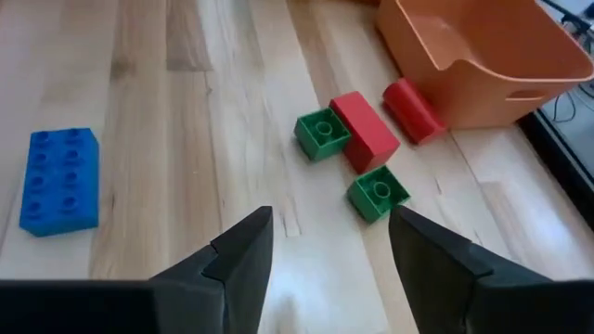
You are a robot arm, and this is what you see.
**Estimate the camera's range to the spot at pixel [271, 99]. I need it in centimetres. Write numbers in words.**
twenty-seven centimetres

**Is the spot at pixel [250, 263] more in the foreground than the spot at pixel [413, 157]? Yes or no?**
yes

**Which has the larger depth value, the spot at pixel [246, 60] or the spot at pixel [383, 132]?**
the spot at pixel [246, 60]

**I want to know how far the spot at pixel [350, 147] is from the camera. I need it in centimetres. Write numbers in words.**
twenty-five centimetres

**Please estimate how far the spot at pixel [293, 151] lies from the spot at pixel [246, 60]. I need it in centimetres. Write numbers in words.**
eleven centimetres

